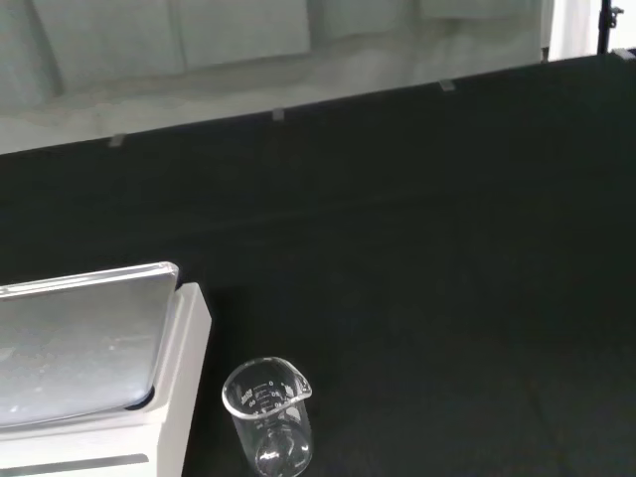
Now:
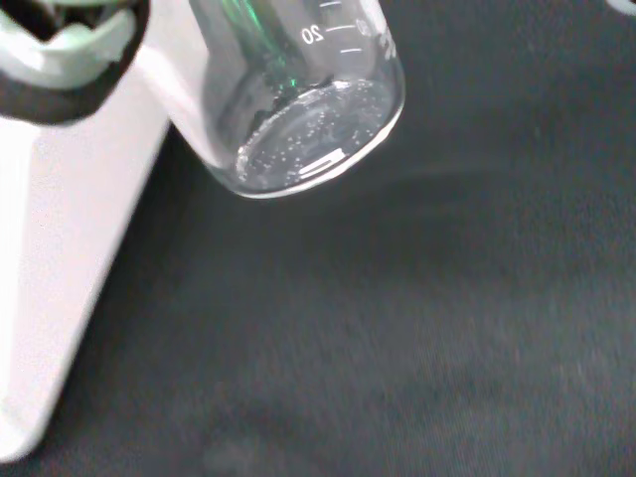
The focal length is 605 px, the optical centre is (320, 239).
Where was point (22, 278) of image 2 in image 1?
out of view
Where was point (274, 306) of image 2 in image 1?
out of view
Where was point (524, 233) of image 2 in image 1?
[368, 462]
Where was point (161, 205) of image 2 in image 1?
[202, 433]
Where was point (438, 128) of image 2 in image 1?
[340, 386]
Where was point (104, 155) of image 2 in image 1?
[179, 421]
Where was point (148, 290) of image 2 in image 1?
out of view
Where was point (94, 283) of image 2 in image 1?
out of view
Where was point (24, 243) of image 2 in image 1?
out of view
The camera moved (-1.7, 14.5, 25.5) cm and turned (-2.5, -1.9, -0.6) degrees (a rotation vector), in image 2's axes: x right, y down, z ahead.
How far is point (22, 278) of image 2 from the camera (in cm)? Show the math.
In image 1: out of view, so can't triangulate
Depth by eye ≈ 15.8 cm
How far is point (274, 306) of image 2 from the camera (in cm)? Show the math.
In image 1: out of view, so can't triangulate
Depth by eye ≈ 18.5 cm
